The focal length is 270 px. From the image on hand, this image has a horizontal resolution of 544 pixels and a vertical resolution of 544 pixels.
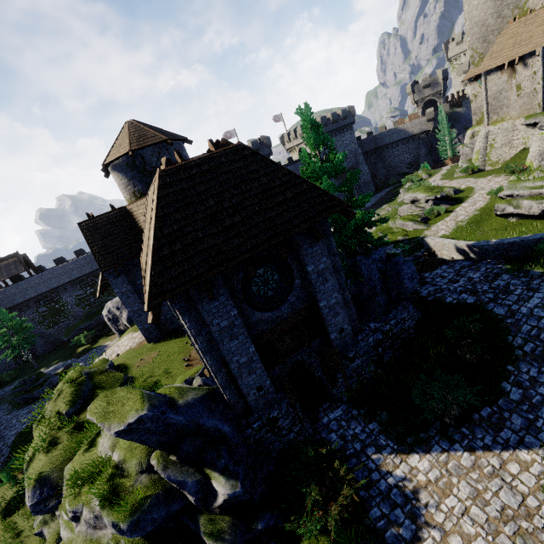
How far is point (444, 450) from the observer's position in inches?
342

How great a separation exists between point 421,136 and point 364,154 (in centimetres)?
1092

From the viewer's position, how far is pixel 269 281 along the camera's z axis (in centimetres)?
956

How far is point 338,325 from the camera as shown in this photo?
10547 mm

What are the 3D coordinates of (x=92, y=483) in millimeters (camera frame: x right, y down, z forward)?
(-6062, 7123, 9172)

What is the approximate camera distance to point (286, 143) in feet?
191

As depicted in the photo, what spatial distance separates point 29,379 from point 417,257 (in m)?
37.4

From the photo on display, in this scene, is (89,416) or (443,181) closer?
(89,416)

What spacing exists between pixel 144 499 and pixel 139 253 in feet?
44.0

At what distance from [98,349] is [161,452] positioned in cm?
3025

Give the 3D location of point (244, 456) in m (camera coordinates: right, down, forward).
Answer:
(-0.89, 5.91, 8.73)

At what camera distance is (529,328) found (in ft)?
33.1

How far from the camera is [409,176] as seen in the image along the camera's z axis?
143 ft

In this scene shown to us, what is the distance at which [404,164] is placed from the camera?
58.0 meters

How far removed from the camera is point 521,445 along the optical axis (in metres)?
8.20

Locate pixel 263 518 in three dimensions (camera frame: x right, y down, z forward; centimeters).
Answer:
(-26, 715, 791)

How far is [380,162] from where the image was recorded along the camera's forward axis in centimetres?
5950

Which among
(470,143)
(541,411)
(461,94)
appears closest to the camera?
(541,411)

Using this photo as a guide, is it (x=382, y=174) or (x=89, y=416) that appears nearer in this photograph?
(x=89, y=416)

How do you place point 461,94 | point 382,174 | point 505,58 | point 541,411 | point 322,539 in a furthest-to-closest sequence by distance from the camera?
point 461,94 > point 382,174 > point 505,58 > point 541,411 > point 322,539

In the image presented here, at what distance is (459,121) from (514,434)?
204 feet

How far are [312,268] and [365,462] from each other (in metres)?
6.70

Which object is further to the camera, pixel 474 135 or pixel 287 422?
pixel 474 135
